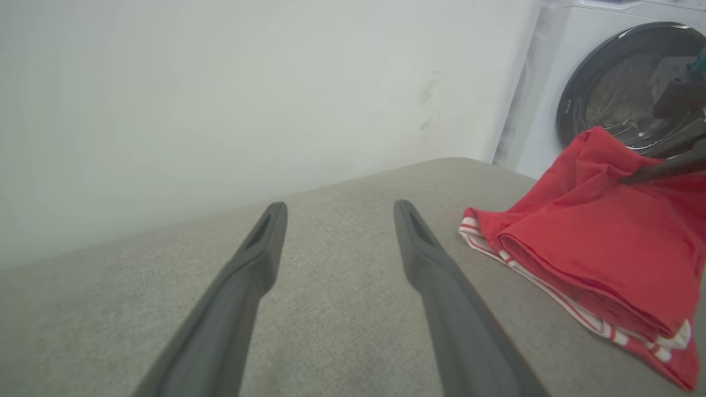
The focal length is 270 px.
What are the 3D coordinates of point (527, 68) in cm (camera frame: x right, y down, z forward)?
(59.9, -44.6, 89.7)

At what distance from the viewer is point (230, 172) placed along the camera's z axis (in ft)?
1.611

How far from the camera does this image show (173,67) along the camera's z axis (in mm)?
379

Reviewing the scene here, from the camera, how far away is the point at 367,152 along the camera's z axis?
2.222ft

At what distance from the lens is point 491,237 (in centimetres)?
28.6

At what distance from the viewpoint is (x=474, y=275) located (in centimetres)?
25.6

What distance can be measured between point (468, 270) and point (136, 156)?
0.474m

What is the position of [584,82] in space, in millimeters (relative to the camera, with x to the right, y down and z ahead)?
(714, -357, 795)

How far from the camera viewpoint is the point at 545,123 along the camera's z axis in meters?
0.905

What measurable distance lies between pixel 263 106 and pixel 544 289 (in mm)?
480

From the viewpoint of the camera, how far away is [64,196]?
1.182 feet

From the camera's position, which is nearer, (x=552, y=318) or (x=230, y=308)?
(x=230, y=308)

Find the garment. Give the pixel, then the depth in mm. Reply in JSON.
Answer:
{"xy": [596, 249], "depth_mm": 241}

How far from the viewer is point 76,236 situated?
386 mm

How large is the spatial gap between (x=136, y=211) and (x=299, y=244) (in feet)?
1.051

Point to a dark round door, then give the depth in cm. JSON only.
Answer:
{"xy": [624, 83], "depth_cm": 77.2}

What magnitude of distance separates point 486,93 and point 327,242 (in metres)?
0.859

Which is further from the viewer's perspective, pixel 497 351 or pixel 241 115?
pixel 241 115

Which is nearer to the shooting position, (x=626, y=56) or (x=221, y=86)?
(x=221, y=86)

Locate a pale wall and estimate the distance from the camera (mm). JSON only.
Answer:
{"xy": [220, 83], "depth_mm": 424}
